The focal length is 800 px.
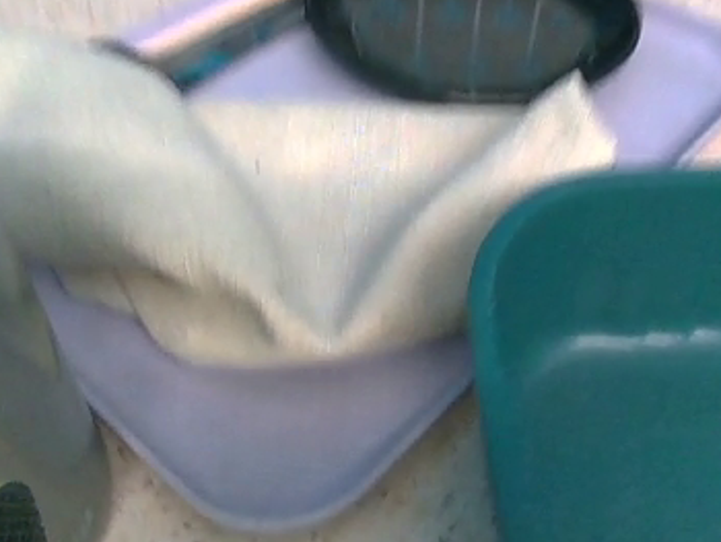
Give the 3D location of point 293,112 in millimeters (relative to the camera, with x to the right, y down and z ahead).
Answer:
(-25, -60, 303)

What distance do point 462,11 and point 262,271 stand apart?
7.71 inches

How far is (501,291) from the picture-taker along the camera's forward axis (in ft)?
0.668

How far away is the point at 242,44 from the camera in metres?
0.356

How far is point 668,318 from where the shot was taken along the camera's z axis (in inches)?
9.88

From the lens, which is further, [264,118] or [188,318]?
[264,118]

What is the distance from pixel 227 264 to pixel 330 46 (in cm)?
14.0

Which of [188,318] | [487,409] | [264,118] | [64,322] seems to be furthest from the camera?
[264,118]

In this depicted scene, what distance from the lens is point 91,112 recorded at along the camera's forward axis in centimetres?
26.7

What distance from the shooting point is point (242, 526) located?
212 mm

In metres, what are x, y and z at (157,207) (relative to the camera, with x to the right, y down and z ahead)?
(-0.060, -0.019, 0.243)

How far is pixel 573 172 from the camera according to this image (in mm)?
232

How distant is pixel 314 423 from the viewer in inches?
9.34

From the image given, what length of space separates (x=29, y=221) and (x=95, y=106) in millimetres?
45

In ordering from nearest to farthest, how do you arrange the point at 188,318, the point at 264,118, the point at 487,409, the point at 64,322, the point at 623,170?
the point at 487,409, the point at 623,170, the point at 188,318, the point at 64,322, the point at 264,118

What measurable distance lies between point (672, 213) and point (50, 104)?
200 millimetres

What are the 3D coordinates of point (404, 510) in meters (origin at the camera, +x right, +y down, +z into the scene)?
(0.012, 0.065, 0.223)

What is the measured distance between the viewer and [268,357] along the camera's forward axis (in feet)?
0.754

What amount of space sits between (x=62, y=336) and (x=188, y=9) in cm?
17.4

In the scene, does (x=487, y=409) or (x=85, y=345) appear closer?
(x=487, y=409)

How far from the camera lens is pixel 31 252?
260 millimetres

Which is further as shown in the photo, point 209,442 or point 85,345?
point 85,345

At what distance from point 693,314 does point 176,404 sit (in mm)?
163
